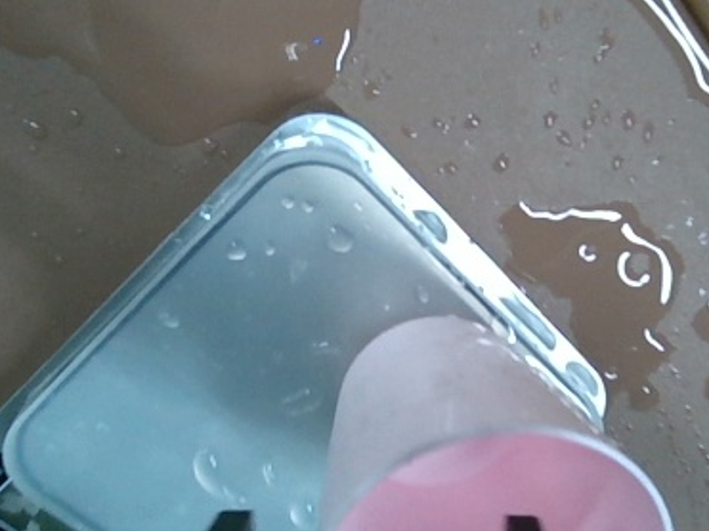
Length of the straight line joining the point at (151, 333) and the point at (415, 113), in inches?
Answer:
~4.1 in
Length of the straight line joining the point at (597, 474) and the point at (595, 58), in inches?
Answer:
~5.1 in
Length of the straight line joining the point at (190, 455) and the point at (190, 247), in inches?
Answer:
~2.6 in
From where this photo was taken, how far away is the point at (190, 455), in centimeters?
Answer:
~22.9 cm
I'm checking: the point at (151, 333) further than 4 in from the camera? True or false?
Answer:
true
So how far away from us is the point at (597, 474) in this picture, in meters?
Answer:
~0.176 m
